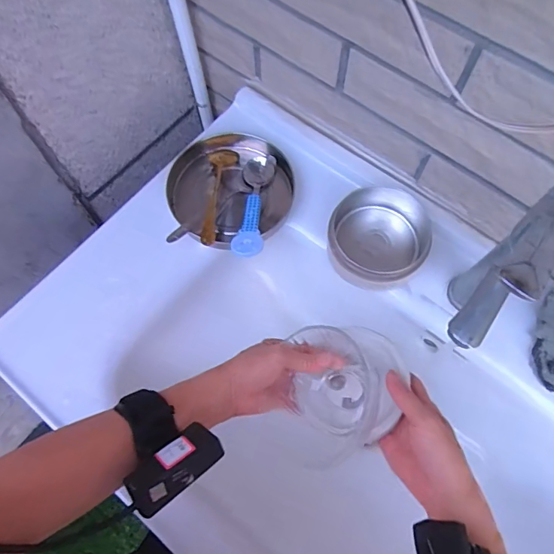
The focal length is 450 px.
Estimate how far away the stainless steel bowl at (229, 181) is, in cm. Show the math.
Opposite edges: (166, 190), (293, 190)
Physical span ~ 16.7 cm
Span in the image = 293 - 166 = 127 px
Depth = focal length * physical span / span in the image = 450 * 16.7 / 127 = 59.2 cm
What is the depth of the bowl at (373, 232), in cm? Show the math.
Opposite edges: (327, 236), (432, 236)
Physical span ~ 12.2 cm
Span in the image = 432 - 327 = 105 px
Depth = focal length * physical span / span in the image = 450 * 12.2 / 105 = 52.3 cm
